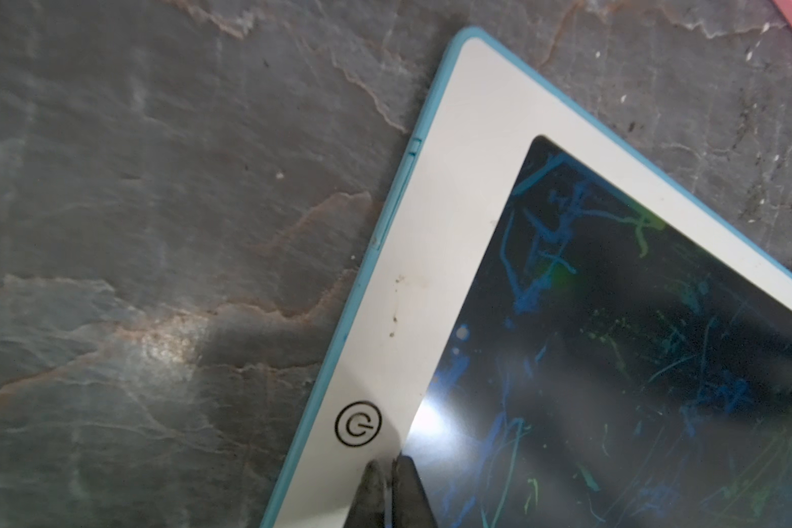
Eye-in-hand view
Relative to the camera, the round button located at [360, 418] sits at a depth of 4 in.
